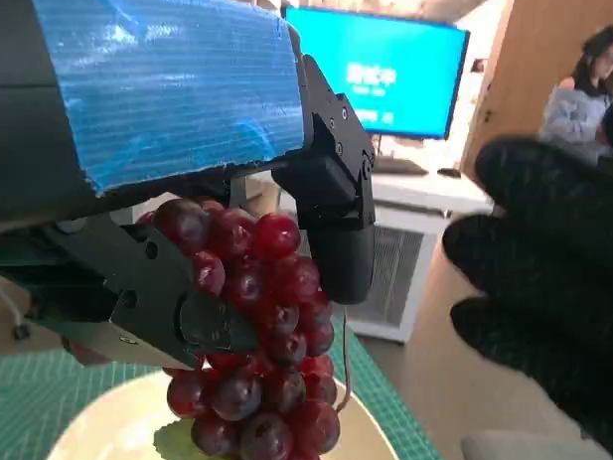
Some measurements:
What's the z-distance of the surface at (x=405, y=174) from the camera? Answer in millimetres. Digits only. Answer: 1286
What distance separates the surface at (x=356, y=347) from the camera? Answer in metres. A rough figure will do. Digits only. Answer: 0.46
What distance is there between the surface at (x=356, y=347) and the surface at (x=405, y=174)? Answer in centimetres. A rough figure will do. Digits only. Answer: 92
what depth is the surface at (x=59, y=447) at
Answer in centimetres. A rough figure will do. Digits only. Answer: 24
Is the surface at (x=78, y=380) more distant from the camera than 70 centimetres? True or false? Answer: false
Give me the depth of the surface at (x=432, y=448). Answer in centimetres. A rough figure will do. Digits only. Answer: 35
